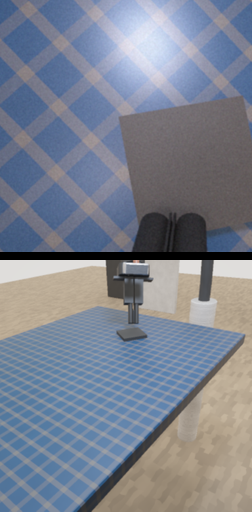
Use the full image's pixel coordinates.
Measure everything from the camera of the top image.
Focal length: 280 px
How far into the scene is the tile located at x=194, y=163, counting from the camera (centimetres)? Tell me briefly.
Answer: Around 14.0 cm.
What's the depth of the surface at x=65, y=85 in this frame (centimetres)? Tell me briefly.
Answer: The surface at x=65, y=85 sits about 16.5 cm away.
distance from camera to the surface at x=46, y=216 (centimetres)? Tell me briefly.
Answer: It's 15.6 cm away.
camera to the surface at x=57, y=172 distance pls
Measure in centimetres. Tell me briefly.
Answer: I'd estimate 15.8 cm.
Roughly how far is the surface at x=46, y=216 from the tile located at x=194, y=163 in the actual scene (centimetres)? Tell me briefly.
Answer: Somewhere around 8.1 cm.
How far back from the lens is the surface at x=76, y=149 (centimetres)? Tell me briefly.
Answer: Its depth is about 15.9 cm.
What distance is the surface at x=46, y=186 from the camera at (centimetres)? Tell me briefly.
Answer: I'd say 15.8 cm.
